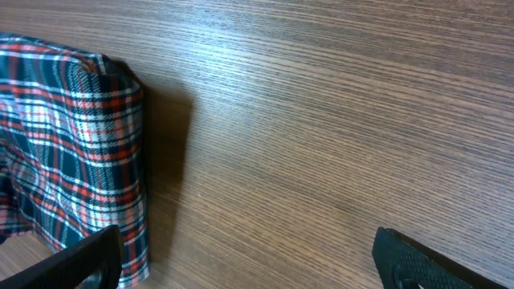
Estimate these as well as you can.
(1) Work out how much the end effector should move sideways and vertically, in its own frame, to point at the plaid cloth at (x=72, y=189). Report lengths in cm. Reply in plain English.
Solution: To center the plaid cloth at (x=72, y=189) on the tool axis, the gripper moves 15.4 centimetres to the left and 5.4 centimetres down.
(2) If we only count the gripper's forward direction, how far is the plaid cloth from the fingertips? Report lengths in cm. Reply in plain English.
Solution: Counting only the direction the gripper points, the plaid cloth is ahead of the jaw tips by 10.9 centimetres.
